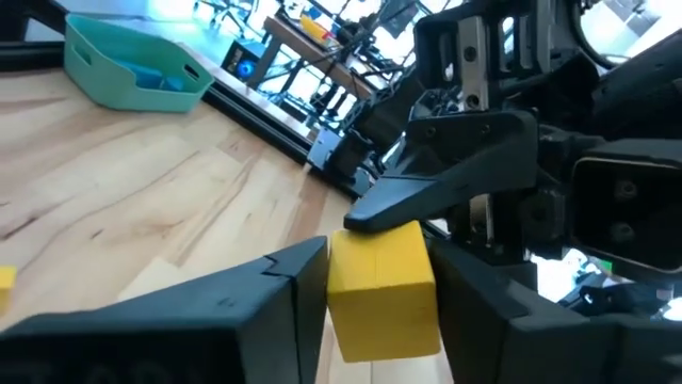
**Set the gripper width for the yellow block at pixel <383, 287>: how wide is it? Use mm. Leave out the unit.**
28

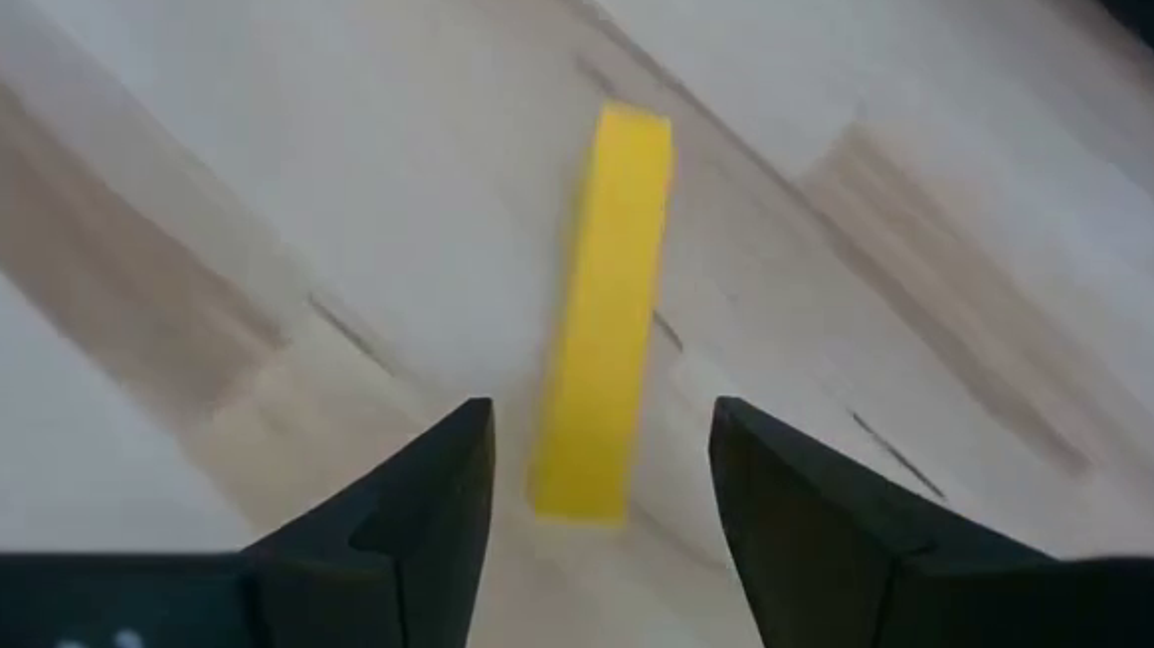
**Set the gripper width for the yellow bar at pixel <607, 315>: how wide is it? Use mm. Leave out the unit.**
15

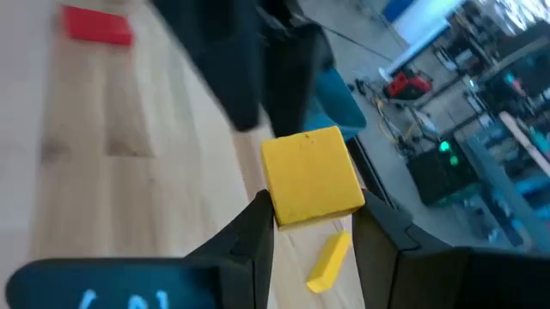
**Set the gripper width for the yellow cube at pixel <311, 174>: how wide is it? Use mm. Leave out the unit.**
29

